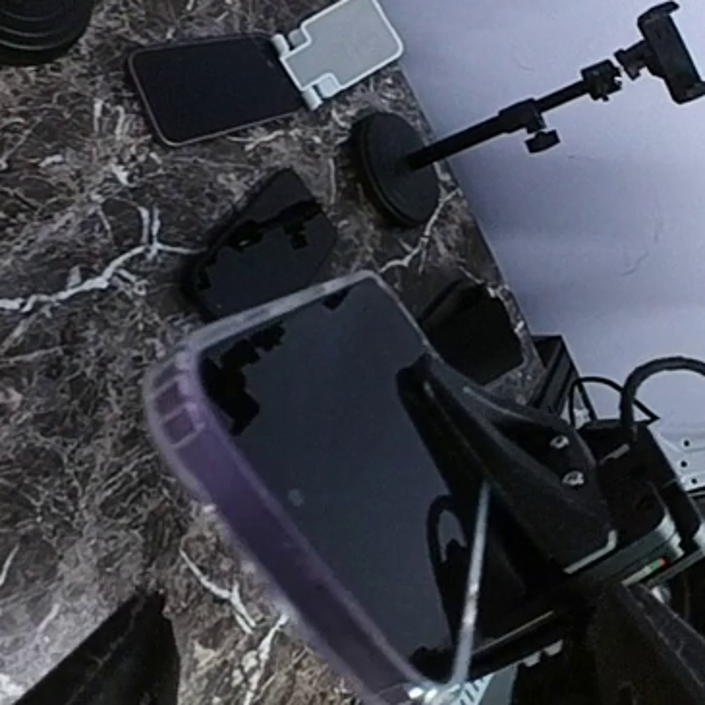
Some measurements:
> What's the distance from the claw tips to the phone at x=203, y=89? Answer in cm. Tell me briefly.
The gap is 40.8 cm.
